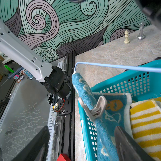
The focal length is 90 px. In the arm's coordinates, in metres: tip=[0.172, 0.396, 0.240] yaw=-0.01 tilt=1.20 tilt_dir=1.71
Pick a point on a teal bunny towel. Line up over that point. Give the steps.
Teal bunny towel: pixel (86, 86)
Going straight down, the gripper lands at: (103, 147)
Gap right in the image ≈ -0.003 m
Gap up in the image ≈ 0.083 m
Image right, in the arm's axes = (cos(yaw), sin(yaw)) = (cos(-0.01), sin(-0.01)) = (1.000, -0.010)
Image up, in the arm's axes = (-sin(yaw), cos(yaw)) = (0.010, 1.000)
Move = gap right · image right + gap up · image up = -0.003 · (1.000, -0.010) + 0.083 · (0.010, 1.000) = (-0.002, 0.083) m
New position = tip + move = (0.172, 0.396) + (-0.002, 0.083) = (0.170, 0.479) m
Length of the move = √((-0.002)² + 0.083²) = 0.083 m
Lined up before moving (within 0.02 m)? 0.083 ≥ 0.02, so no
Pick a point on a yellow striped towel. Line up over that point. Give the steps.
Yellow striped towel: pixel (150, 125)
Going straight down, the gripper lands at: (103, 147)
Gap right in the image ≈ 0.101 m
Gap up in the image ≈ 0.032 m
Image right, in the arm's axes = (cos(yaw), sin(yaw)) = (cos(-0.01), sin(-0.01)) = (1.000, -0.010)
Image up, in the arm's axes = (-sin(yaw), cos(yaw)) = (0.010, 1.000)
Move = gap right · image right + gap up · image up = 0.101 · (1.000, -0.010) + 0.032 · (0.010, 1.000) = (0.101, 0.031) m
New position = tip + move = (0.172, 0.396) + (0.101, 0.031) = (0.273, 0.427) m
Length of the move = √(0.101² + 0.031²) = 0.106 m
Lined up before moving (within 0.02 m)? 0.106 ≥ 0.02, so no
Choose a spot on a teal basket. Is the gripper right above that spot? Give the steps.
Teal basket: pixel (158, 62)
Going straight down, the gripper lands at: (103, 147)
Gap right in the image ≈ 0.173 m
Gap up in the image ≈ 0.165 m
Image right, in the arm's axes = (cos(yaw), sin(yaw)) = (cos(-0.01), sin(-0.01)) = (1.000, -0.010)
Image up, in the arm's axes = (-sin(yaw), cos(yaw)) = (0.010, 1.000)
Move = gap right · image right + gap up · image up = 0.173 · (1.000, -0.010) + 0.165 · (0.010, 1.000) = (0.175, 0.163) m
New position = tip + move = (0.172, 0.396) + (0.175, 0.163) = (0.347, 0.559) m
Length of the move = √(0.175² + 0.163²) = 0.239 m
Lined up (within 0.02 m)? 0.239 ≥ 0.02, so no
